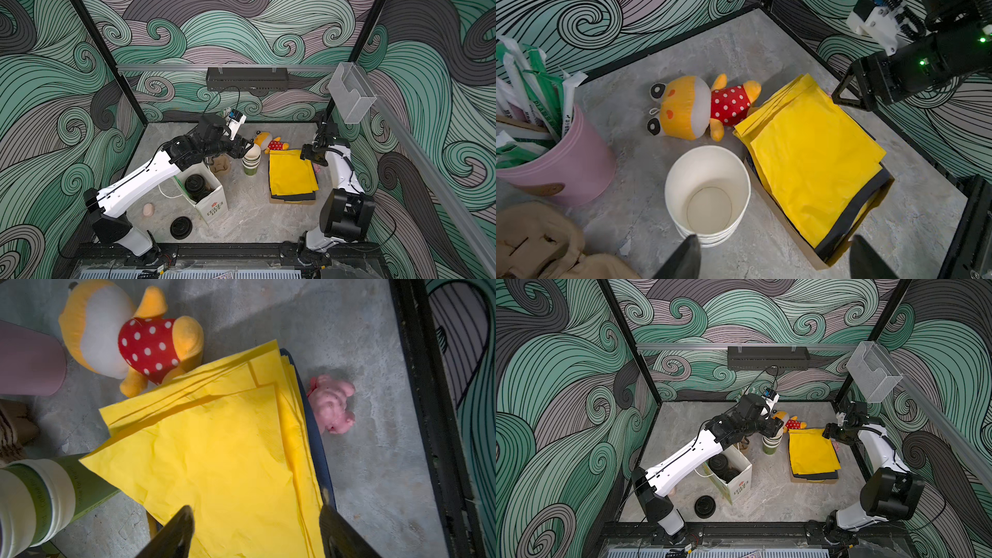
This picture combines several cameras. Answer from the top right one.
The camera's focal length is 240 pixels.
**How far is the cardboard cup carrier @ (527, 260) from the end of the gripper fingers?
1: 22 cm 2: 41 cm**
2

